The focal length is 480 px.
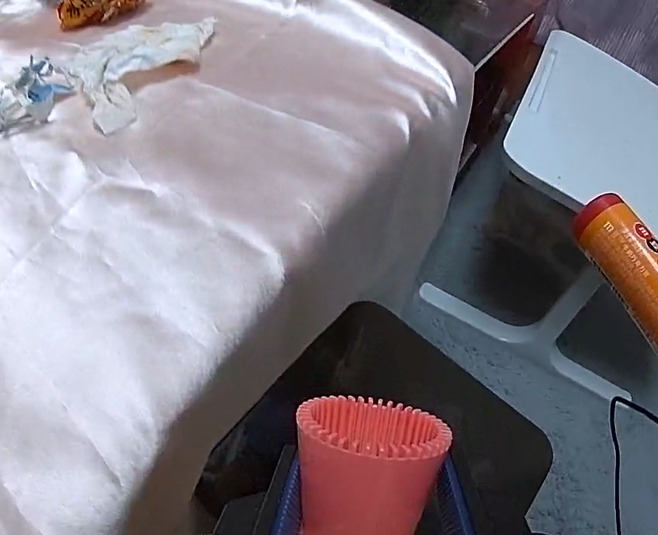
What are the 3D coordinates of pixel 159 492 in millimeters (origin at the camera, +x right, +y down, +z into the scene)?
(-59, 74, 143)

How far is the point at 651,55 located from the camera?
47.44 inches

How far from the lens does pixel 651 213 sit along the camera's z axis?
46.0 cm

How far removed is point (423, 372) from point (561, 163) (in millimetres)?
302

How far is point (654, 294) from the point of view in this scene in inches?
5.50

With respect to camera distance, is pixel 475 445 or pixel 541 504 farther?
pixel 541 504

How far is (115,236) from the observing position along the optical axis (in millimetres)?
174

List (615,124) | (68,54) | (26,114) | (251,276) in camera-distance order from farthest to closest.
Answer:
(615,124) → (68,54) → (26,114) → (251,276)

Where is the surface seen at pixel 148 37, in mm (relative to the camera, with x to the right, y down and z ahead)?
(-111, -142, 256)

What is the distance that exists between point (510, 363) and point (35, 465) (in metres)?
0.605

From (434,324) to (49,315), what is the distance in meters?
0.545

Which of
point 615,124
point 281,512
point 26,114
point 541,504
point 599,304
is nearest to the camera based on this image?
point 281,512

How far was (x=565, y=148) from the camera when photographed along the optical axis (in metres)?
0.498

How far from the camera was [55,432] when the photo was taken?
12.5 cm

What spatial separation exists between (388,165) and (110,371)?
0.156 m

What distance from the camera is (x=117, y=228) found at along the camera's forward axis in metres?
0.177

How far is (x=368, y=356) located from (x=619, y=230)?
0.214m

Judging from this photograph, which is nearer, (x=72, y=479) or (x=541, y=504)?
(x=72, y=479)

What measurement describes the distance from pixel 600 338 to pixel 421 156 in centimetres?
57.0

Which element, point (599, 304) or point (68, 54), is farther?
point (599, 304)

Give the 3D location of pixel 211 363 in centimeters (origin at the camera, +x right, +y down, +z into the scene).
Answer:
(-3.9, 3.0, 15.2)

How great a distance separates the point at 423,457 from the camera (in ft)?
0.313

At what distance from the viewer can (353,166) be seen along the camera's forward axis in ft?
0.709
